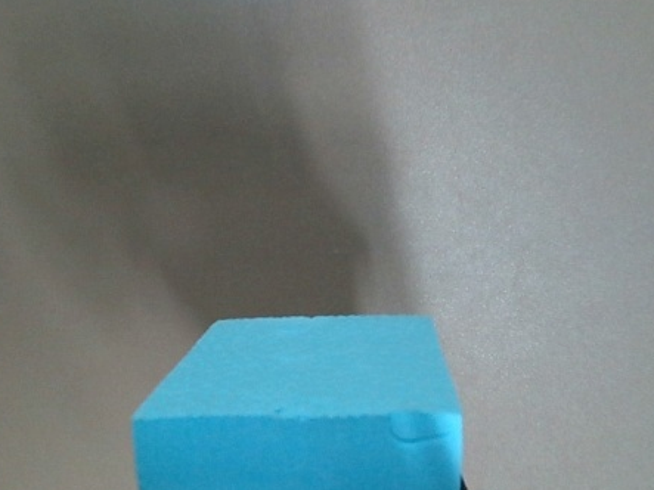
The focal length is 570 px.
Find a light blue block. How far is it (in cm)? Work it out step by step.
Pixel: (300, 442)
Opposite edges: (136, 459), (461, 459)
Span in the image = 461 − 136 = 325 px
Physical span ≈ 5.9 cm
Depth = focal length × physical span / span in the image = 570 × 5.9 / 325 = 10.3 cm
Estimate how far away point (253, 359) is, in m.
0.13
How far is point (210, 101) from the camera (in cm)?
21.9
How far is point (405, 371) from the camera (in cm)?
12.1
